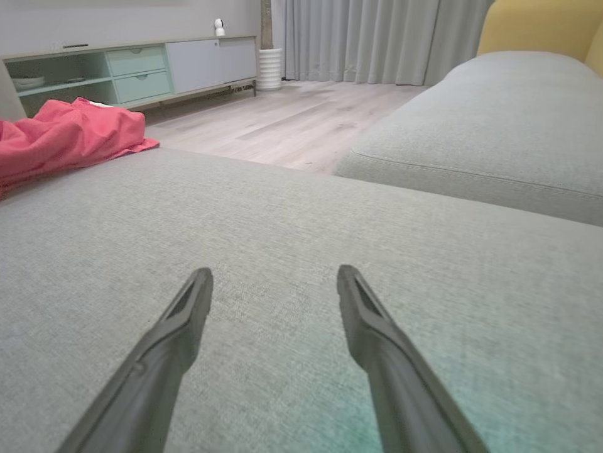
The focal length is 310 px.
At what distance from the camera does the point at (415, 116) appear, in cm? 60.1
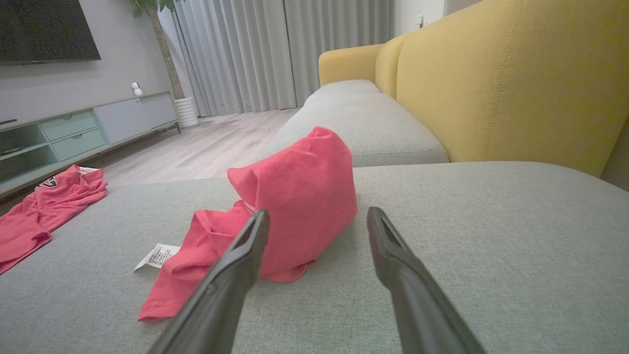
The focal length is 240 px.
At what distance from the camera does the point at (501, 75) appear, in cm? 47.8
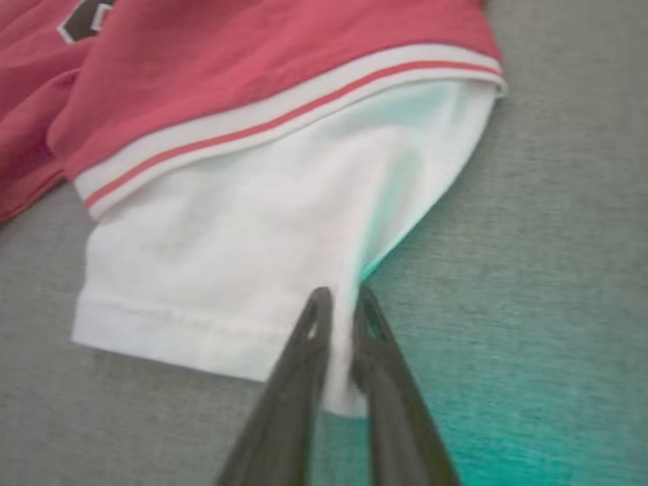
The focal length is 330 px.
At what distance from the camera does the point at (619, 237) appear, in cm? 9.6
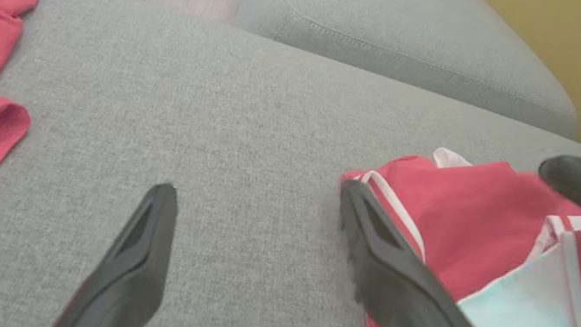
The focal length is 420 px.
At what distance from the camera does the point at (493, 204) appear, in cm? 20.8
